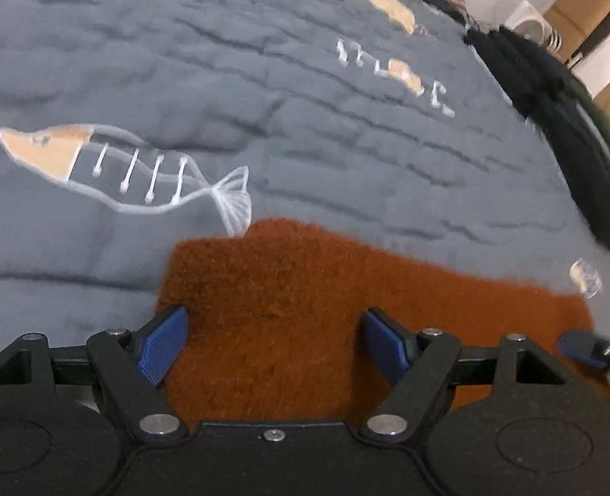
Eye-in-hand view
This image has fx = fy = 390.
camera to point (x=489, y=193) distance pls Point (x=489, y=193) sits about 15.5 inches away.
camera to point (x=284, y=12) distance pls Point (x=284, y=12) sits about 14.6 inches away.
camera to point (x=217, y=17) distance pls Point (x=217, y=17) sits about 11.4 inches away.
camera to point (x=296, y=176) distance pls Point (x=296, y=176) sits about 9.2 inches away.
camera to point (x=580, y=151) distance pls Point (x=580, y=151) sits about 24.6 inches away.
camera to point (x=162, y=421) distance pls Point (x=162, y=421) sits about 2.4 inches away.
